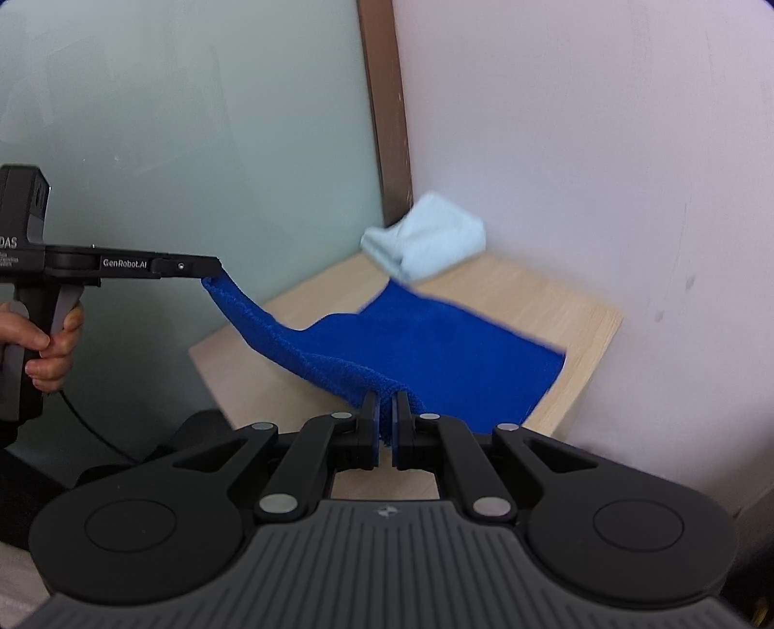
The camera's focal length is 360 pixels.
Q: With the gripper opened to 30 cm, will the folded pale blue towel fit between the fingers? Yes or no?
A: Yes.
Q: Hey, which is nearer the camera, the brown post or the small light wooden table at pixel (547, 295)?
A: The small light wooden table.
